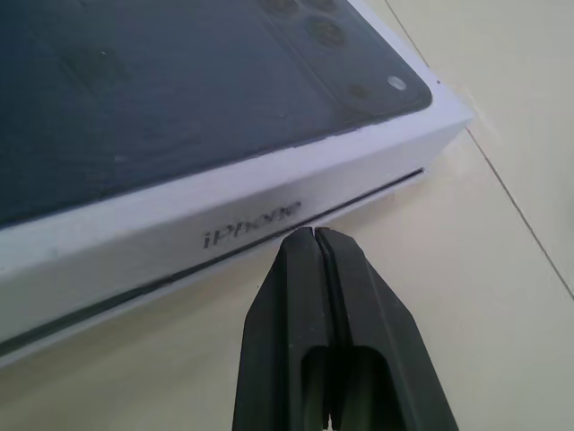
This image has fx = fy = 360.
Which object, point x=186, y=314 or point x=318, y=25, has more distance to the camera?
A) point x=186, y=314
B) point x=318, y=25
B

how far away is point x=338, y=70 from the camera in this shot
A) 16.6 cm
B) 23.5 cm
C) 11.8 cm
C

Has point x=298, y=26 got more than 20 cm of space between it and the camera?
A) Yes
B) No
B

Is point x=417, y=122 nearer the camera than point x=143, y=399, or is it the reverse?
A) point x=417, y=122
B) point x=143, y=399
B

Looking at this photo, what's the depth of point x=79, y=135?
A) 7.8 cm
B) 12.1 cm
A

